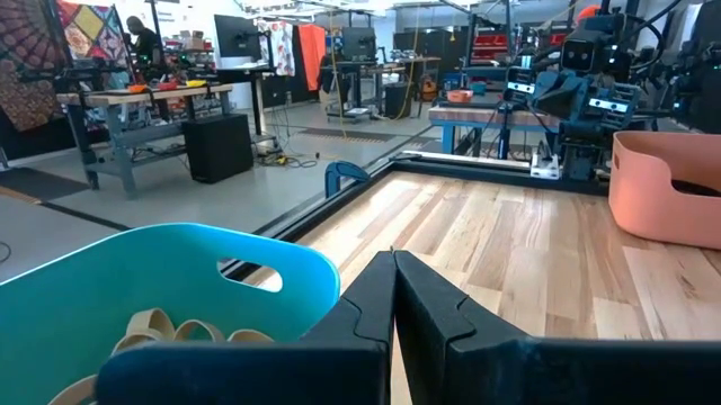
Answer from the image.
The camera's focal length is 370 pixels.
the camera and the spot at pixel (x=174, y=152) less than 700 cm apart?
Yes.

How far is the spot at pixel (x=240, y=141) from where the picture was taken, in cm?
About 374 cm.

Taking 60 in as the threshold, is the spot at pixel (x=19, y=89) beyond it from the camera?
Yes.

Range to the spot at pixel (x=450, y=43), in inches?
That's 211 in.

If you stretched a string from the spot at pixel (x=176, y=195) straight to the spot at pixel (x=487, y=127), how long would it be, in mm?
Estimated: 2771 mm.

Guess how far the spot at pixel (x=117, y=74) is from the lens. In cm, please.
Somewhere near 321 cm.

